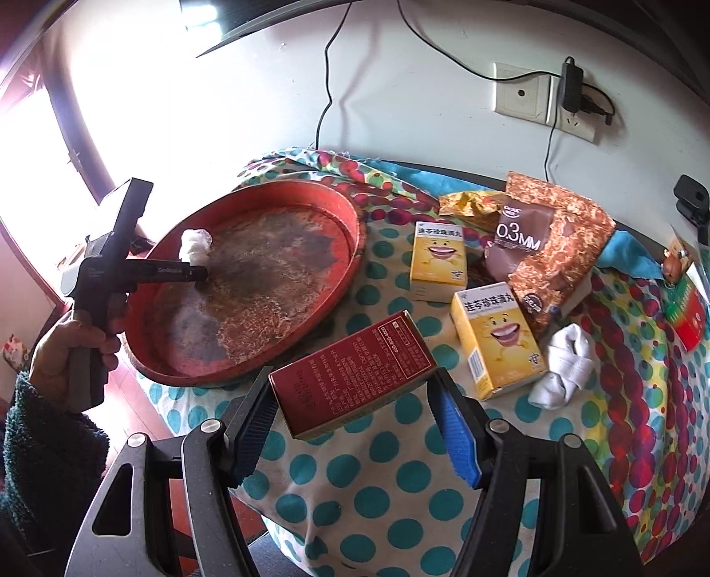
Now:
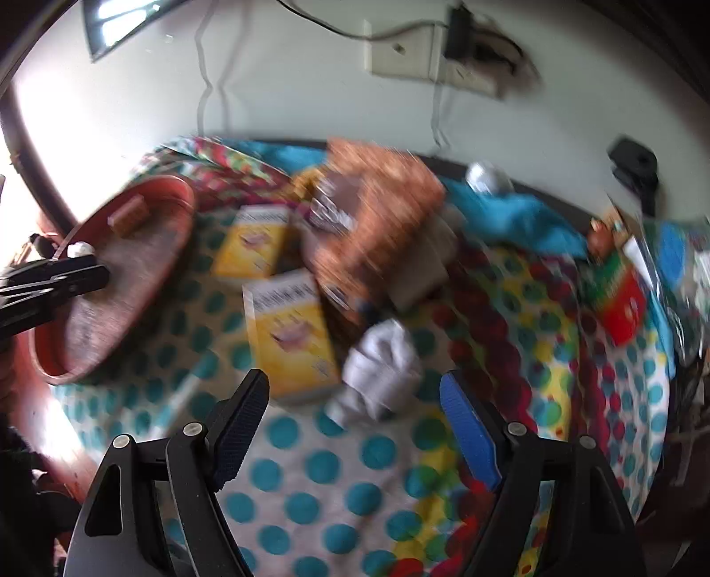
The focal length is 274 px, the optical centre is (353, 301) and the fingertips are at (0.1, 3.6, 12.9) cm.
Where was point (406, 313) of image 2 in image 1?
[564, 322]
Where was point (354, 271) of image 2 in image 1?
[554, 283]
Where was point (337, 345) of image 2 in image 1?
[536, 343]
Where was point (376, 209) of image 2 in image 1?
[567, 234]
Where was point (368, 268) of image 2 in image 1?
[566, 281]
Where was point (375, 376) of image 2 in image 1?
[573, 365]
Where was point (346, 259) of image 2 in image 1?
[549, 273]
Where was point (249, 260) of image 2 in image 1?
[446, 269]
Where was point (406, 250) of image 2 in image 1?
[588, 268]
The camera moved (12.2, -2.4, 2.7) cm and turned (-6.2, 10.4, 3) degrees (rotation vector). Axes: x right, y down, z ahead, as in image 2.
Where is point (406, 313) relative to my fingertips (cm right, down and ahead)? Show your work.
Match in image 1: (564, 322)
Lens distortion: too large to triangulate
Depth: about 21.4 cm
Right of the camera = (x - centre x) * depth / focal length = (406 - 353) * 21.4 / 274 = 4.1 cm
Down from the camera = (y - centre y) * depth / focal length = (313 - 301) * 21.4 / 274 = 0.9 cm
From the fingertips = (right, down, depth) - fingertips = (4.1, 0.9, 21.4) - (0.1, 3.6, 12.9) = (4.0, -2.7, 8.5) cm
Between the fingers? no
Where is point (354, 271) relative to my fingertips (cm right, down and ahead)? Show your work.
Match in image 1: (554, 283)
Lens distortion: too large to triangulate
Depth: about 16.6 cm
Right of the camera = (x - centre x) * depth / focal length = (354 - 353) * 16.6 / 274 = 0.1 cm
Down from the camera = (y - centre y) * depth / focal length = (271 - 301) * 16.6 / 274 = -1.8 cm
From the fingertips = (right, down, depth) - fingertips = (0.1, -1.8, 16.6) - (0.1, 3.6, 12.9) = (0.0, -5.4, 3.7) cm
Between the fingers? no
